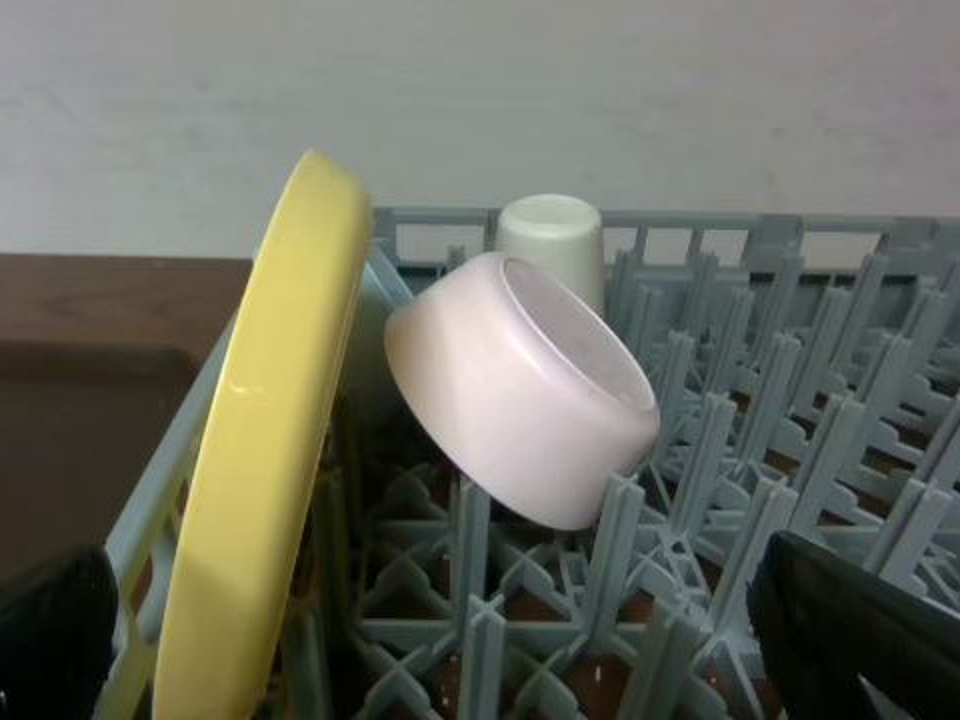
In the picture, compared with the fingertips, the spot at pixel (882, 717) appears lower.
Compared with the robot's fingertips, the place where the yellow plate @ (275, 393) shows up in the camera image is higher.
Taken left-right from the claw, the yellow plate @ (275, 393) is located 3.0 centimeters to the left.
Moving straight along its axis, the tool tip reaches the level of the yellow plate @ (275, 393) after 4.3 centimeters.
